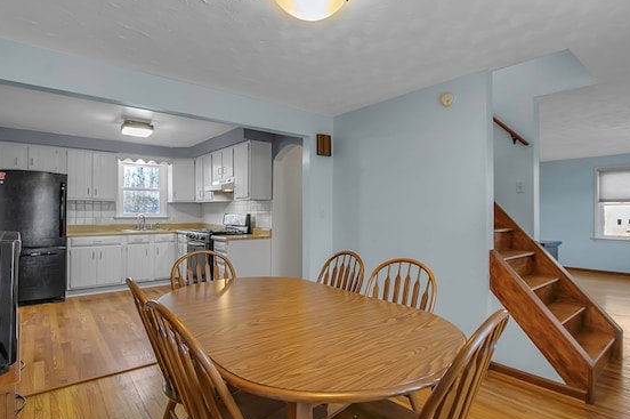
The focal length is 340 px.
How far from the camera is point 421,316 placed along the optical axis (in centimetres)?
148

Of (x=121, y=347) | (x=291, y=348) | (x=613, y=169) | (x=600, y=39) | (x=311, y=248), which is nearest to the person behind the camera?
(x=291, y=348)

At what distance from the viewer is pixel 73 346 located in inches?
121

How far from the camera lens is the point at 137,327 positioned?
3.56 meters

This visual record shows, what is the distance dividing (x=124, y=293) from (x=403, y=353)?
195 inches

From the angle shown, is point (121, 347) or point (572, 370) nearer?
point (572, 370)

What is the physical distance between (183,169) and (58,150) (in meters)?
1.69

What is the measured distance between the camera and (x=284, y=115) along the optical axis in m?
3.52

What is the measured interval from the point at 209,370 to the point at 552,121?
4.93 meters

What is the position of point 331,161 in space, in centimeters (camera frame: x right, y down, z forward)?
(19, -54, 390)

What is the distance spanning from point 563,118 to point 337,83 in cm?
305

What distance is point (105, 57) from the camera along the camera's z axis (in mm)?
2434

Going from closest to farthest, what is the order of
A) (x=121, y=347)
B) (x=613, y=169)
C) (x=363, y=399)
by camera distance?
(x=363, y=399)
(x=121, y=347)
(x=613, y=169)

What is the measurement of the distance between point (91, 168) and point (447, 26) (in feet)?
17.3

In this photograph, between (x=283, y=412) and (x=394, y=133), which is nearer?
(x=283, y=412)

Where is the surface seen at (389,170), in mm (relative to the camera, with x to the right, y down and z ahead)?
(714, -365, 3246)

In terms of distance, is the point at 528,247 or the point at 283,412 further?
the point at 528,247

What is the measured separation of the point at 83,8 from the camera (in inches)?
73.7

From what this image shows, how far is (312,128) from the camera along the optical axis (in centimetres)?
375

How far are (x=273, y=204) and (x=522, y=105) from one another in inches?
122

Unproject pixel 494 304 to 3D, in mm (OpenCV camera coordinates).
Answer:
(1375, 724, 2562)

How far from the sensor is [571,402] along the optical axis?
6.94 ft

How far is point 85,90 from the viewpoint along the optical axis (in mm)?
2453
